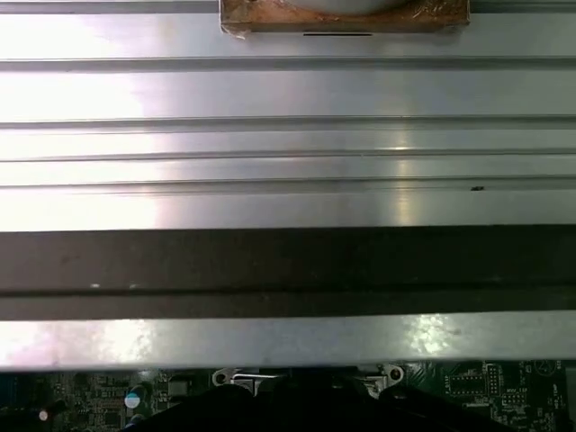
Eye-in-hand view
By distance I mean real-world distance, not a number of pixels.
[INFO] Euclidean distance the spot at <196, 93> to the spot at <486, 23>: 19cm
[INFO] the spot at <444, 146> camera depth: 23cm
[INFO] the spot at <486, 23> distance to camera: 23cm
